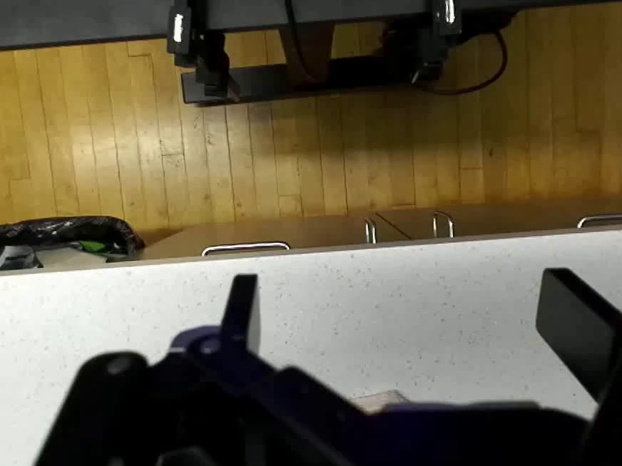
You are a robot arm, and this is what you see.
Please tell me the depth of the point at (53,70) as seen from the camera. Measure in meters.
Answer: 1.398 meters or so.
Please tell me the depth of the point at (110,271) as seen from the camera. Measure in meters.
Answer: 0.483 meters or so.
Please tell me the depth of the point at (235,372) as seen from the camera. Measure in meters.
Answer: 0.106 meters or so.
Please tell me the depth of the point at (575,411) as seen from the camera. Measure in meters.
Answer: 0.511 meters or so.
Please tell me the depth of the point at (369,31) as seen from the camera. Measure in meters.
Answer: 1.332 meters or so.
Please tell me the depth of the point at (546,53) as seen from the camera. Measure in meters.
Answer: 1.392 meters or so.
